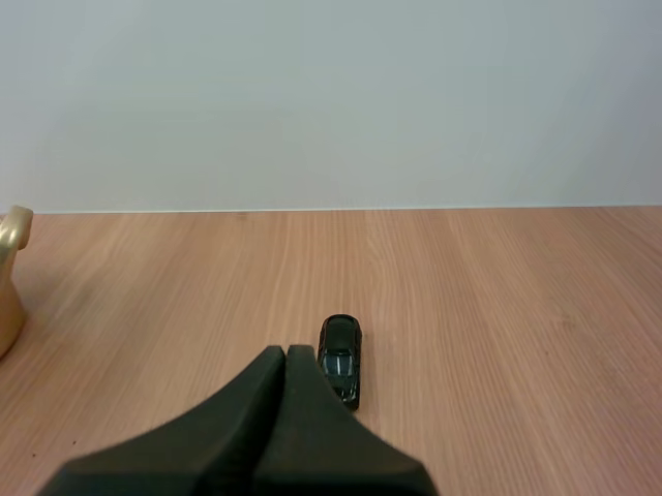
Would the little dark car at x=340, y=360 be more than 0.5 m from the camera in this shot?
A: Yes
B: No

B

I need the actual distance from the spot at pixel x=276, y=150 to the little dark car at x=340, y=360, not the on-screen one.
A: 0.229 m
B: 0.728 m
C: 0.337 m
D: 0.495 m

A

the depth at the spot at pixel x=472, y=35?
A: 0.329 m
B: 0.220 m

A

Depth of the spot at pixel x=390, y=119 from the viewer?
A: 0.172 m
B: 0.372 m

B

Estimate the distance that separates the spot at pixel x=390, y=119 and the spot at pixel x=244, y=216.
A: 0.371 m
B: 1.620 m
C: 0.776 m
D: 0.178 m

D

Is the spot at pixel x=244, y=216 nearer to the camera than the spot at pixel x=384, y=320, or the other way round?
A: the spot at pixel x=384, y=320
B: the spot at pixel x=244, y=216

A

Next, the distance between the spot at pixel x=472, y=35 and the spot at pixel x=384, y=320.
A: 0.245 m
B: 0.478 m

A

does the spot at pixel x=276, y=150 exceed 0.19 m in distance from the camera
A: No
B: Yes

B

